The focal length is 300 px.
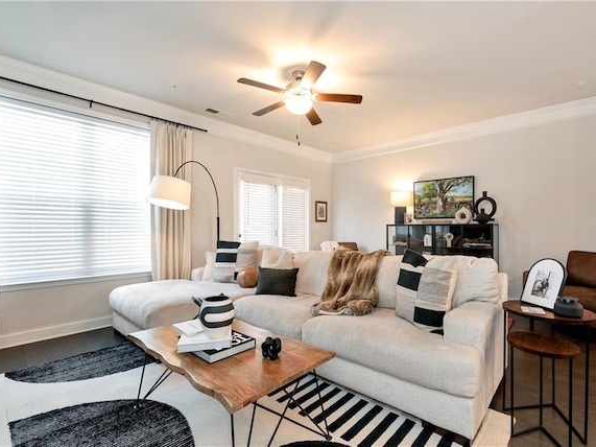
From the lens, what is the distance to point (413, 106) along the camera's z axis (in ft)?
12.9

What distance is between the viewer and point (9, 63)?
310 centimetres

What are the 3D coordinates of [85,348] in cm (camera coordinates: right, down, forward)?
(-206, 121, 303)

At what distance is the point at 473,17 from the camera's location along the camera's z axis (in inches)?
88.0

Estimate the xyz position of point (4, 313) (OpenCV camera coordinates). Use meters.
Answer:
(-2.91, 0.90, 3.14)

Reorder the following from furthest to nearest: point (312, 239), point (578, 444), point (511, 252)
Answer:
point (312, 239) → point (511, 252) → point (578, 444)

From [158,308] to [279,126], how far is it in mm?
3280

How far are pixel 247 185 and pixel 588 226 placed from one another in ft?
16.0

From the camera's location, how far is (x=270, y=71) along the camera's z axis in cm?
315

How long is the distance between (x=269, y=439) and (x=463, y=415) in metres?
1.05

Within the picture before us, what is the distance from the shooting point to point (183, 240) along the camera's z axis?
4.24m

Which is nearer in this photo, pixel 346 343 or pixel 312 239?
pixel 346 343

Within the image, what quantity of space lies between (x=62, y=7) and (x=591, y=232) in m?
5.92

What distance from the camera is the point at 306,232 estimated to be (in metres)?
6.14

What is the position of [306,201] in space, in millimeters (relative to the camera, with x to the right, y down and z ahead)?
(184, -459, 6151)

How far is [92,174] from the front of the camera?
366 centimetres

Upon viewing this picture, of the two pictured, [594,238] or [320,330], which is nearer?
[320,330]

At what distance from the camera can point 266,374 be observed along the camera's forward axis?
57.8 inches

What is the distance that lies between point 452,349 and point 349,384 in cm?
75

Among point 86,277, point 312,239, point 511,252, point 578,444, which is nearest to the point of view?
point 578,444

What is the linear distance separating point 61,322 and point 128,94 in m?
2.75

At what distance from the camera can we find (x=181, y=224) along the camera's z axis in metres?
4.21

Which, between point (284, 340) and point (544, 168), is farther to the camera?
point (544, 168)
